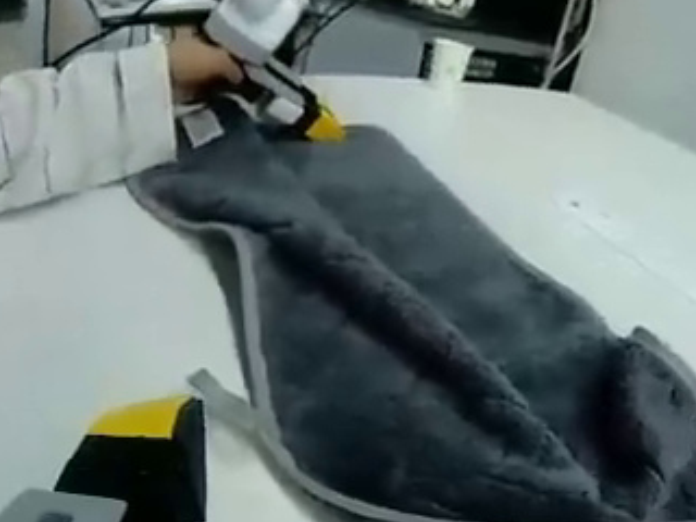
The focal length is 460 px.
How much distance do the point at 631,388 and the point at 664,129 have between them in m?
2.658

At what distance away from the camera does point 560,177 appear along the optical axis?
0.479 metres

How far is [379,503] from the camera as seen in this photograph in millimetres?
152

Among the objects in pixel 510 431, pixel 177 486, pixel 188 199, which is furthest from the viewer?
pixel 188 199

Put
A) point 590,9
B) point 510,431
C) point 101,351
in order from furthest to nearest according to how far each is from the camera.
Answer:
point 590,9 > point 101,351 > point 510,431

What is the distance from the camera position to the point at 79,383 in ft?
0.613

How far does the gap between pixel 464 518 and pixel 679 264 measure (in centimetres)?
34.2

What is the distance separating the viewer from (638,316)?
0.901 feet

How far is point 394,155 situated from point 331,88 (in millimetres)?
268

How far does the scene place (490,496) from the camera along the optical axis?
14.2cm

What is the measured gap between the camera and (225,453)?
174mm

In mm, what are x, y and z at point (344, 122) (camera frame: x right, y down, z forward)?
(-7, -161, 528)

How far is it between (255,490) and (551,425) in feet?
0.443

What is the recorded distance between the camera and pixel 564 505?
0.428 feet

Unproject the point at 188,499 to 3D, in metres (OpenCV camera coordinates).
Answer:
(-0.035, 0.049, 0.082)

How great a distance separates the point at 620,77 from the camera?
7.288ft

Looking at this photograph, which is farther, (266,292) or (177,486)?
(266,292)

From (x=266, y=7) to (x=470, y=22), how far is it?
8.199 feet

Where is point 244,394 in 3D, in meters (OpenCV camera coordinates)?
(-0.049, 0.061, 0.201)

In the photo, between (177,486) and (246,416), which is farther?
(246,416)

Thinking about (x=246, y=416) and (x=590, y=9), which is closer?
(x=246, y=416)

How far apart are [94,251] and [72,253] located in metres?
0.016

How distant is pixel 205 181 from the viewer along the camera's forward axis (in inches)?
13.72
